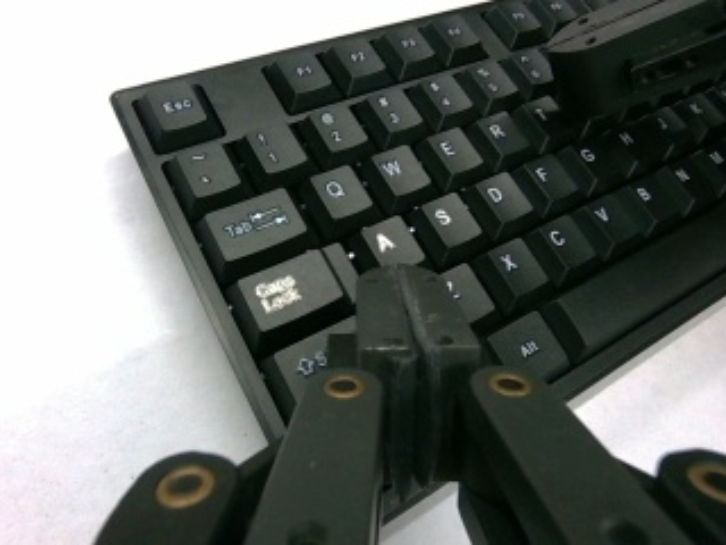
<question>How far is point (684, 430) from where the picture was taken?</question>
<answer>0.141 meters.</answer>
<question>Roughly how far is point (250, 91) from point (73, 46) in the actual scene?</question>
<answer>0.069 meters.</answer>
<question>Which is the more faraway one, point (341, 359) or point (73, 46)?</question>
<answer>Point (73, 46).</answer>
